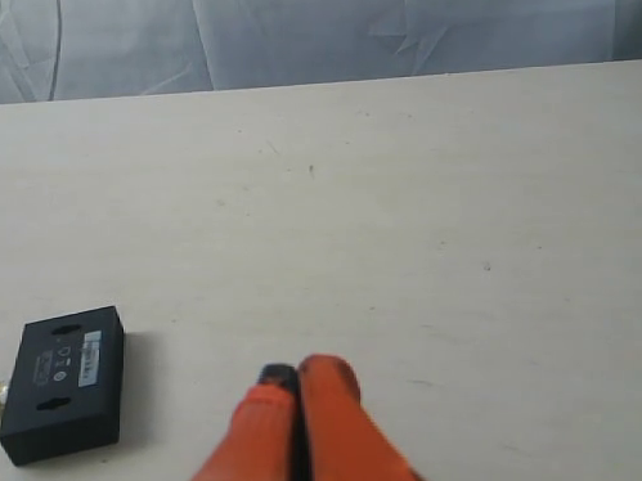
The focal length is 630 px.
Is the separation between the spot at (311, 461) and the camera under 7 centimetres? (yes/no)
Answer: No
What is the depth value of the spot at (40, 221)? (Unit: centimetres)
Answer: The spot at (40, 221) lies at roughly 51.0 centimetres from the camera.
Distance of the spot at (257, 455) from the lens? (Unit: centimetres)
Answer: From the viewpoint of this photo, the spot at (257, 455) is 8.3 centimetres away.
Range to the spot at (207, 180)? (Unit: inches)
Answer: In camera coordinates, the spot at (207, 180) has a depth of 21.2 inches.
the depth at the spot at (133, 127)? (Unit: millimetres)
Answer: The spot at (133, 127) has a depth from the camera of 639 millimetres.
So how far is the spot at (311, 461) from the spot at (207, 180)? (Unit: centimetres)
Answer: The straight-line distance between the spot at (311, 461) and the spot at (207, 180) is 46.2 centimetres.
